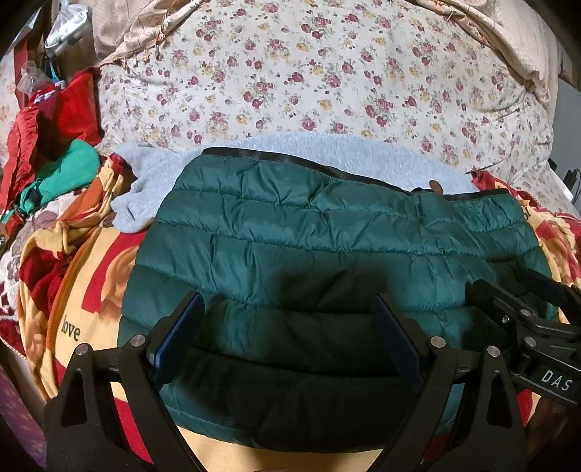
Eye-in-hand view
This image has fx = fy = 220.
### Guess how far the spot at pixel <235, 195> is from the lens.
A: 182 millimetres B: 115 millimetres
A: 182 millimetres

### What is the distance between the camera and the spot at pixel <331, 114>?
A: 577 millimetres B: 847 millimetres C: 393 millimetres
C: 393 millimetres

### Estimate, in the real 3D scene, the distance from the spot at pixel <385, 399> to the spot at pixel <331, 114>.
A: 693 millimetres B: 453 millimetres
B: 453 millimetres

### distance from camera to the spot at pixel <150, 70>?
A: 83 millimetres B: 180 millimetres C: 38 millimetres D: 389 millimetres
D: 389 millimetres

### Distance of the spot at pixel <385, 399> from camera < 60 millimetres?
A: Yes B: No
B: No

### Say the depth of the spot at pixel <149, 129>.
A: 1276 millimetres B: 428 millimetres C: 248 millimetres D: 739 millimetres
B: 428 millimetres

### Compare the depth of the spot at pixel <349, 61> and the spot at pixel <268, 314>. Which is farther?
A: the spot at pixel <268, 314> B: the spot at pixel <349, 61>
B: the spot at pixel <349, 61>

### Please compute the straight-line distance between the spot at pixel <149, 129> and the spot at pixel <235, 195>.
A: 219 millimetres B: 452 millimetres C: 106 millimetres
B: 452 millimetres

